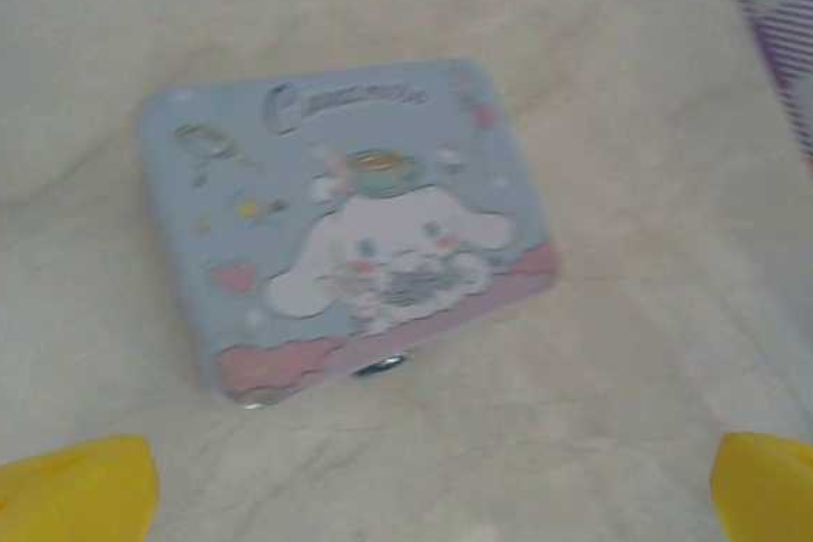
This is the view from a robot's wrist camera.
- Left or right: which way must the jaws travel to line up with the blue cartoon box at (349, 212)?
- Hmm, left.
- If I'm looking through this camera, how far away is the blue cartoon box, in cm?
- About 24.0 centimeters from the camera.
